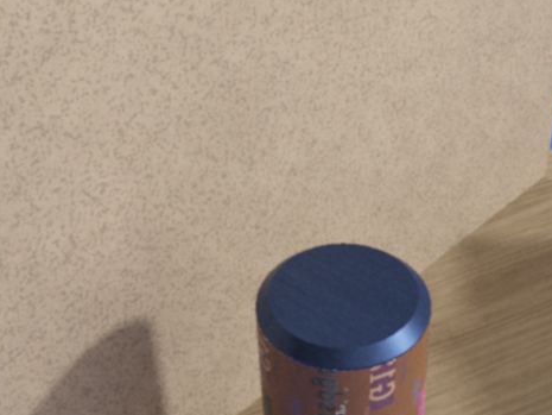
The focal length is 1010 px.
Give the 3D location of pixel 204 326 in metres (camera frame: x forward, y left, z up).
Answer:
(0.389, 0.027, -0.046)

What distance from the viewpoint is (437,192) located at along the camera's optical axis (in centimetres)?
47.5

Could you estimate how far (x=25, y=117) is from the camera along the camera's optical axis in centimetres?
28.5

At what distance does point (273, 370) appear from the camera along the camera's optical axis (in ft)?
0.976

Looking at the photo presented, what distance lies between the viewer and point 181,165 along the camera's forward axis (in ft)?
1.113

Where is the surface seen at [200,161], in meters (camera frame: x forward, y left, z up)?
(0.345, 0.026, 0.016)

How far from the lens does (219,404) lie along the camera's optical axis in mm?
421

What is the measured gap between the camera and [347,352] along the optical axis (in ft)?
0.924

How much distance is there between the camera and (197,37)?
31.8 centimetres

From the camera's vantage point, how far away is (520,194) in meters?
0.544

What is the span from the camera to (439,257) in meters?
0.507
